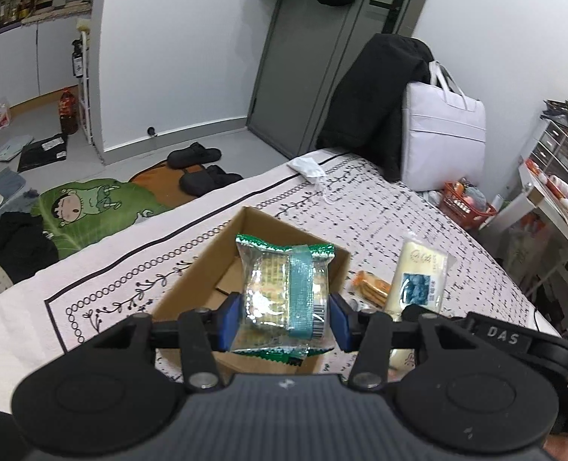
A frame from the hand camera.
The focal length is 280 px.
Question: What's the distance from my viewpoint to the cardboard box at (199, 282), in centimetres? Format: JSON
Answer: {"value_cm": 30.7}

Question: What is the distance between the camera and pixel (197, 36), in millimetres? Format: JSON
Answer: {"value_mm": 1049}

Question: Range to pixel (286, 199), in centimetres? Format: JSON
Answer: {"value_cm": 54.2}

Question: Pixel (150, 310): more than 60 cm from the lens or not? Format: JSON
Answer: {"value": false}

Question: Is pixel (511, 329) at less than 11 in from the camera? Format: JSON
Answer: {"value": true}

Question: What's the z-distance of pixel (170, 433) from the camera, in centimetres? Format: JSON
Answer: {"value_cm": 4.0}

